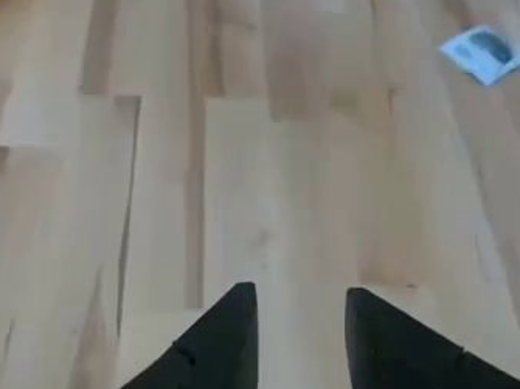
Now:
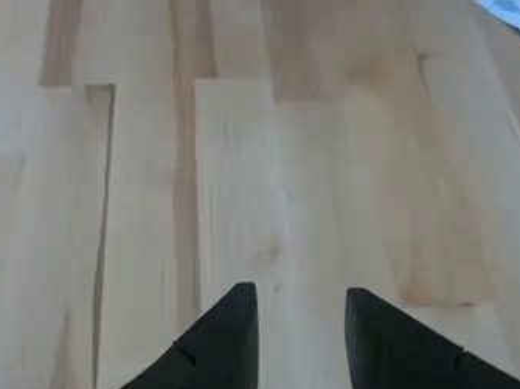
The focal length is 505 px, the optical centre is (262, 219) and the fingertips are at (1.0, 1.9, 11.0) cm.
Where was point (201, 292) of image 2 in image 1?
[204, 269]
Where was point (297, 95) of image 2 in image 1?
[288, 115]
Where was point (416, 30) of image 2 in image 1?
[389, 67]
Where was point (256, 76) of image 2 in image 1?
[256, 97]
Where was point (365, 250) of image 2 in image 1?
[336, 242]
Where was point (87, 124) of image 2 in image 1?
[117, 129]
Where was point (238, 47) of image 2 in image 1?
[242, 72]
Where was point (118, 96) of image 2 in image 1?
[143, 107]
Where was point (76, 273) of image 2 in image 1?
[106, 247]
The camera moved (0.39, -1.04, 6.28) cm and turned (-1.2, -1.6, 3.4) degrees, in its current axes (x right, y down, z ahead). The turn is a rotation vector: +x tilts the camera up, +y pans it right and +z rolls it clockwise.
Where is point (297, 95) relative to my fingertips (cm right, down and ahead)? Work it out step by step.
Same point in image 1: (288, 115)
Lens distortion: small
Without the rotation = (288, 115) rotated by (1.2, 1.6, -3.4) degrees = (296, 102)
Disparity in y = 102 - 95 = 7 px, too small to triangulate
Depth by eye: about 28.1 cm
Right of the camera = (x - centre x) * depth / focal length = (297 - 262) * 28.1 / 505 = 1.9 cm
Down from the camera = (y - centre y) * depth / focal length = (95 - 219) * 28.1 / 505 = -6.9 cm
Offset = (right, down, depth) - fingertips = (1.9, -6.9, 28.1) - (1.0, 1.9, 11.0) = (0.9, -8.8, 17.1) cm
Between the fingers? no
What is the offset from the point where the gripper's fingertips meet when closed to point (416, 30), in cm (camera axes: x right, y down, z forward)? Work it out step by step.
Same point in image 1: (389, 67)
Lens distortion: small
Without the rotation = (389, 67) rotated by (1.2, 1.6, -3.4) degrees = (395, 46)
Disparity in x = 395 - 416 = -21 px
Pixels from centre = 395 - 262 = 133 px
Depth = (focal length * move right - pixels from centre * move ahead) / disparity = (505 * 0.39 - 133 * 6.28) / (-21) = (196.95 - 835.24) / (-21) = -638.29 / (-21) = 30.4 cm
Right of the camera: about 9.4 cm
Down from the camera: about -11.5 cm
Offset = (right, down, depth) - fingertips = (9.4, -11.5, 30.4) - (1.0, 1.9, 11.0) = (8.4, -13.4, 19.4) cm
Between the fingers? no
